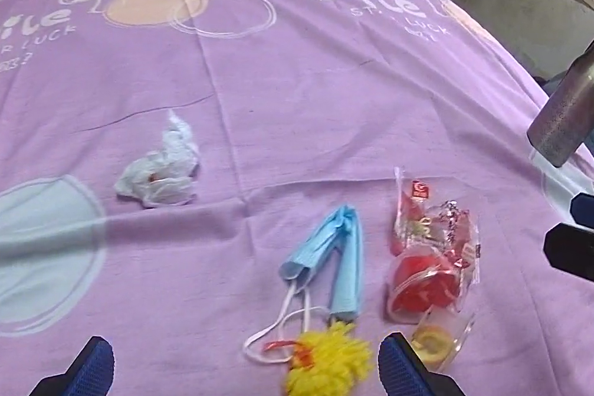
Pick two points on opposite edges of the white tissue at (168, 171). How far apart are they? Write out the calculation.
Actual size ~ 4.5 cm
Edges: (147, 154), (194, 192)
Apparent size = sqrt((194 - 147)**2 + (192 - 154)**2) = 60 px
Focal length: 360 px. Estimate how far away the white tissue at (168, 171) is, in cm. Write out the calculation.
Depth = focal length * actual size / apparent size = 360 * 4.5 / 60 = 27.0 cm
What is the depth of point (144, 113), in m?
0.32
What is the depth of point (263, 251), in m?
0.25
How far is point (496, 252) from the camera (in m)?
0.27
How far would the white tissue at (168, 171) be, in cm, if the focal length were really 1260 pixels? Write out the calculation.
Depth = focal length * actual size / apparent size = 1260 * 4.5 / 60 = 94.5 cm
